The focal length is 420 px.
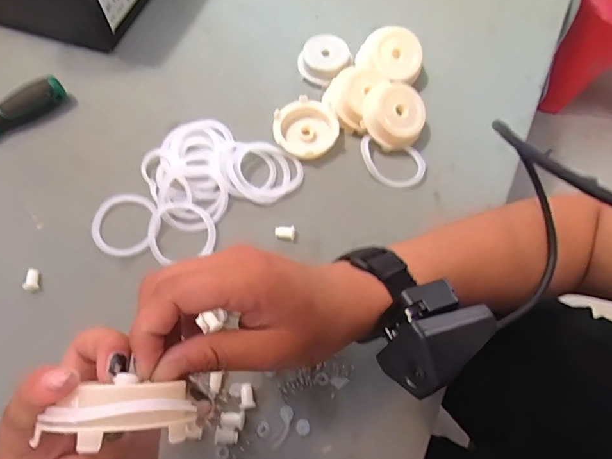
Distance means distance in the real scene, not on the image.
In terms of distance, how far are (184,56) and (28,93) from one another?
0.154 m

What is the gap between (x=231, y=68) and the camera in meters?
0.436

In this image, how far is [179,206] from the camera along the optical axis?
0.357 meters

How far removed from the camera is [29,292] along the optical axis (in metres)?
0.331

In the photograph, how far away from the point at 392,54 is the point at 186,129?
204 millimetres

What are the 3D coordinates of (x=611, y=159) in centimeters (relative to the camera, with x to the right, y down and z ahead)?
(91.6, -21.0, 131.4)

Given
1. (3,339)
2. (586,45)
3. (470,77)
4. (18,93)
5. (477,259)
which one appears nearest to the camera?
(477,259)

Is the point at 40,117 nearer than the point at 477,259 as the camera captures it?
No

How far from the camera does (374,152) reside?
0.386m

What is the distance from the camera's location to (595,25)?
1027 mm

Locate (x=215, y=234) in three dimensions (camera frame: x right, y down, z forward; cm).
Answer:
(-7.6, 0.4, 35.0)

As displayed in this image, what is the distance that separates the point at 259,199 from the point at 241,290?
7.53 inches

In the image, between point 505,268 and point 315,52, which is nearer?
point 505,268

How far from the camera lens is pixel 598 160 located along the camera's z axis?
132.2 centimetres

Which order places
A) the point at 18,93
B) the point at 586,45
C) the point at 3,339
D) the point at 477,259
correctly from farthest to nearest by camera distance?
the point at 586,45 → the point at 18,93 → the point at 3,339 → the point at 477,259

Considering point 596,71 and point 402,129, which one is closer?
point 402,129

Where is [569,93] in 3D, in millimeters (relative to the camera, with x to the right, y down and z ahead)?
(721, -374, 1194)

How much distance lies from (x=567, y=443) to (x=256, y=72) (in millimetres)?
478

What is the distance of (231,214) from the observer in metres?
0.361

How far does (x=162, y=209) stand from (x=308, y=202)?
0.415ft

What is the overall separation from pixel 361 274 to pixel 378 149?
0.175m

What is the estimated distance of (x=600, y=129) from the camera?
123.3 centimetres

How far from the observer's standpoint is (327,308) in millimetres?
207
